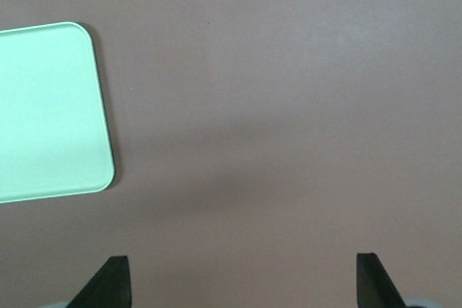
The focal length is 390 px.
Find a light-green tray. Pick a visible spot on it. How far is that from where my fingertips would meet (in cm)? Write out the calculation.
Where the fingertips would meet: at (244, 259), depth ~ 16.4 cm
Light-green tray: at (29, 138), depth ~ 60.5 cm
Forward = object depth - fingertip depth = 60.5 - 16.4 = 44.1 cm
Right of the fingertips ~ -36.9 cm
Down from the fingertips ~ -3.0 cm
Distance = sqrt(forward**2 + right**2 + down**2) = sqrt(44.1**2 + (-36.9)**2 + (-3.0)**2) = 57.6 cm
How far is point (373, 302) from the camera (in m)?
0.123
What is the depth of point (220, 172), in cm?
60.3
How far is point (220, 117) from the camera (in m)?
0.592
